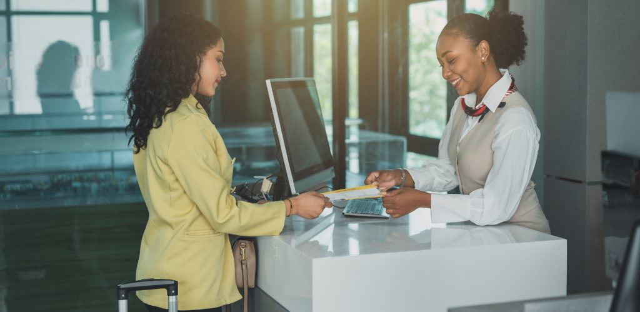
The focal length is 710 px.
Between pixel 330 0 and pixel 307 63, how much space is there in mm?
496

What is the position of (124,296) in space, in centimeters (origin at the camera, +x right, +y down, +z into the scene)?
(-54, 39, 198)

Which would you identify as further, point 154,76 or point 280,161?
point 280,161

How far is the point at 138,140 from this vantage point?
7.26 ft

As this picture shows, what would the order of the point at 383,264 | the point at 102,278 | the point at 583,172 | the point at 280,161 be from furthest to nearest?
the point at 102,278, the point at 583,172, the point at 280,161, the point at 383,264

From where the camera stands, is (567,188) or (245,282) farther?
(567,188)

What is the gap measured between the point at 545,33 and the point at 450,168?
1.33m

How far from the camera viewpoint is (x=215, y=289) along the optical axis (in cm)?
226

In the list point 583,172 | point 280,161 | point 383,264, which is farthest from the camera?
point 583,172

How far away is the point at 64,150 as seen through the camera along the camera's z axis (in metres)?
4.16

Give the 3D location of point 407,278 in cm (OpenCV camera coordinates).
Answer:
(26, 37, 213)

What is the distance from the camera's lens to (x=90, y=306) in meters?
4.21

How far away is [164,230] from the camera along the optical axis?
2.20m

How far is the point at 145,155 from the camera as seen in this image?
234cm

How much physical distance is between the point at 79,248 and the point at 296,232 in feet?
7.68

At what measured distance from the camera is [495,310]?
4.70 feet

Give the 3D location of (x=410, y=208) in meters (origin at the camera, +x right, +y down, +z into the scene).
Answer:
(0.32, 0.18, 2.51)

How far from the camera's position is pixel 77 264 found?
4.26 metres

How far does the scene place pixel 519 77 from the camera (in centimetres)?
435

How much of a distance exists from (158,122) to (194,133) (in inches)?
4.8

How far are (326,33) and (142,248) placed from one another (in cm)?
304

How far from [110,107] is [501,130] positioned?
8.59 feet

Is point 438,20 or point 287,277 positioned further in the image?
point 438,20
